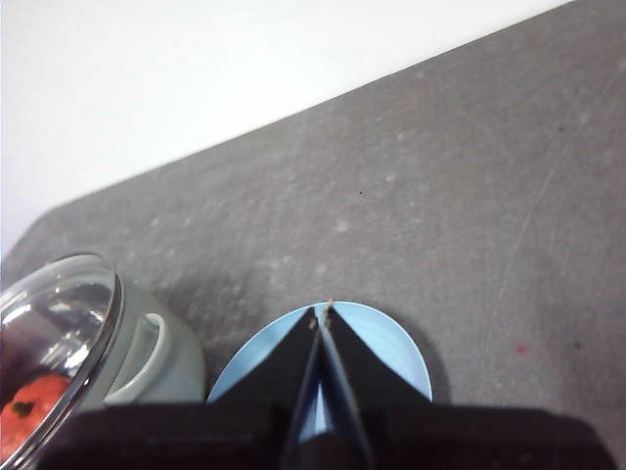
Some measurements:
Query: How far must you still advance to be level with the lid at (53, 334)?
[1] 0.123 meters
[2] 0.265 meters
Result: 2
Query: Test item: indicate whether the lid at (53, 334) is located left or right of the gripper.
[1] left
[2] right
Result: 1
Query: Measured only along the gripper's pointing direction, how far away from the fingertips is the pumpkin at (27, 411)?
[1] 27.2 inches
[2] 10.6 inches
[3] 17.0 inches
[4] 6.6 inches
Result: 4
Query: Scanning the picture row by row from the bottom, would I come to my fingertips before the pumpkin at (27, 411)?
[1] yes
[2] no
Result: 2
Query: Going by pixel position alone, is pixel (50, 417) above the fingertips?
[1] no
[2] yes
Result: 1
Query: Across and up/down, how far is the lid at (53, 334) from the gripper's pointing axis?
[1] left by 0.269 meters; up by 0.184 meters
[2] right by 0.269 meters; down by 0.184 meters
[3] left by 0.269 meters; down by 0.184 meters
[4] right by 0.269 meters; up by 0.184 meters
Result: 3
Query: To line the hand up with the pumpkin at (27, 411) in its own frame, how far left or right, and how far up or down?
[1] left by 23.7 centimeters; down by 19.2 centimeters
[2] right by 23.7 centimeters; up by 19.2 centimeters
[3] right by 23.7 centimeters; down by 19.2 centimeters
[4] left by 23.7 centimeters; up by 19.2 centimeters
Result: 1
